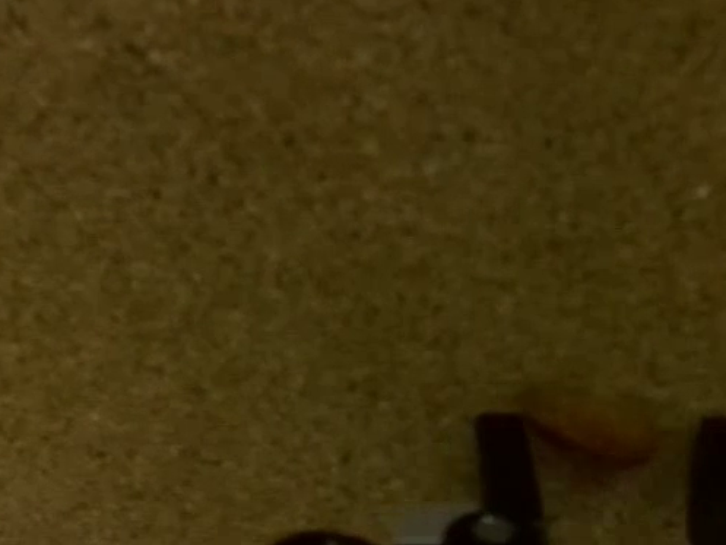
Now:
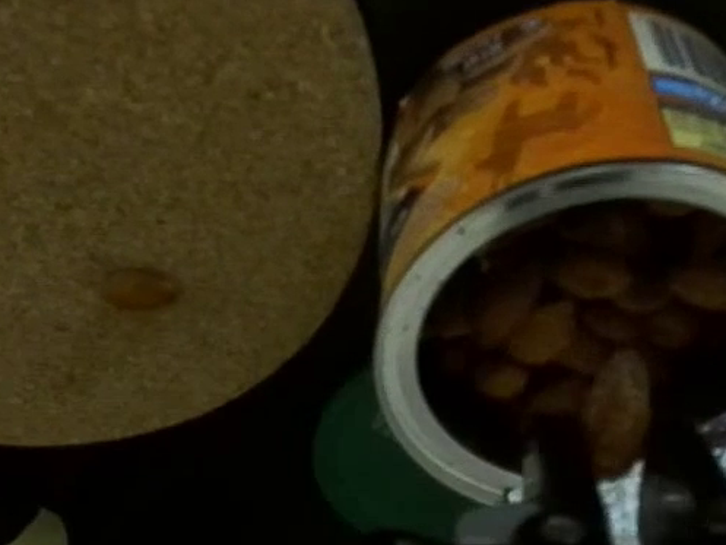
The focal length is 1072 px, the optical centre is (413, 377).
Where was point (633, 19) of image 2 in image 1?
out of view
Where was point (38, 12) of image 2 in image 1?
[548, 296]
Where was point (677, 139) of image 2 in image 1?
out of view
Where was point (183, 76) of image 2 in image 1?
out of view
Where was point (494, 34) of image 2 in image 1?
out of view
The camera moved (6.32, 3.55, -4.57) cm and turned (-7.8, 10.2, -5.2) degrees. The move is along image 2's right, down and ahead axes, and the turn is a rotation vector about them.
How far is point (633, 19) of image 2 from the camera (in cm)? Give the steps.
In image 1: out of view, so can't triangulate
Estimated depth ≈ 19.9 cm
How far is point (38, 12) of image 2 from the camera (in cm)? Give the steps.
In image 1: (548, 296)
Lens distortion: small
Without the rotation = (548, 296) rotated by (7.8, -10.2, 5.2) degrees = (371, 152)
Parallax in x = 371 − 38 = 333 px
Pixels from centre = 371 − 413 = -42 px
Depth = (focal length × move right − pixels from centre × move ahead) ÷ parallax = (1072 × 6.32 − (-42) × (-4.57)) ÷ 333 = (6775.04 − 191.94) ÷ 333 = 6583.1 ÷ 333 = 19.8 cm
